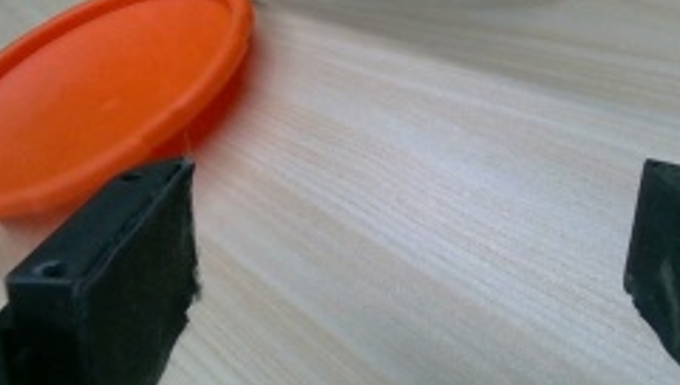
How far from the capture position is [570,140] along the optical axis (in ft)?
0.570

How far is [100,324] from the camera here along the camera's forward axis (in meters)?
0.069

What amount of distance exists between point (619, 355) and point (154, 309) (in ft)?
0.336

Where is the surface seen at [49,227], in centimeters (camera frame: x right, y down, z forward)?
(-11.0, 1.3, 23.6)

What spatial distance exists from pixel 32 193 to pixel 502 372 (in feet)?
0.526

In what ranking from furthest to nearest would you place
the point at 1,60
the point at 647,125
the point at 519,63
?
the point at 1,60 → the point at 519,63 → the point at 647,125

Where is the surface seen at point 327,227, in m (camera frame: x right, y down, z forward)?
(-0.004, 0.010, 0.187)

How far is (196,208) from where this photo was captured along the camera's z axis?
0.212 meters

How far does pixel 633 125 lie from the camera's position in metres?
0.169

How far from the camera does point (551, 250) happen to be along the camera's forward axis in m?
0.156

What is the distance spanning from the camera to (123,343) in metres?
0.075

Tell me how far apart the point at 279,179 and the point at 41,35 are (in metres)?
0.177

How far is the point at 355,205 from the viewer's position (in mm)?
188

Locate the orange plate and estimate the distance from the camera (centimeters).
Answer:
[86, 94], 27.3 centimeters

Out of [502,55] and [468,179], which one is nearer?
[468,179]

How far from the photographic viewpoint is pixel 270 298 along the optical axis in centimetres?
17.9

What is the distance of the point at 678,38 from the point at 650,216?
0.384 ft

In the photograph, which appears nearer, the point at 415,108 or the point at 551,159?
the point at 551,159
